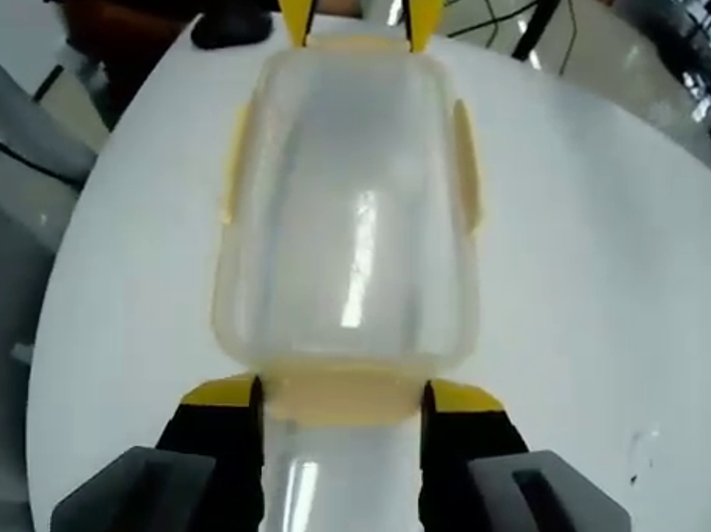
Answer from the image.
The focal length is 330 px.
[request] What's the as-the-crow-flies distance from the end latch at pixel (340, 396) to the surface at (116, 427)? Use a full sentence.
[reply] The Euclidean distance from the end latch at pixel (340, 396) to the surface at (116, 427) measures 7.9 inches.
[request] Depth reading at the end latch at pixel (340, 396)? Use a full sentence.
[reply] The distance from the camera to the end latch at pixel (340, 396) is 4.6 inches.
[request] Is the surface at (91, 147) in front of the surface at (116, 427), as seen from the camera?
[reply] no
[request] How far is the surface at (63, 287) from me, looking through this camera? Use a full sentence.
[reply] The camera sees the surface at (63, 287) at a depth of 8.1 inches.
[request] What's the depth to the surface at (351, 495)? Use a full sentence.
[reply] From the look of it, the surface at (351, 495) is 7.5 inches from the camera.
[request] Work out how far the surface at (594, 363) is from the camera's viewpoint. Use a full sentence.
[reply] Relative to the camera, the surface at (594, 363) sits at a depth of 9.1 inches.
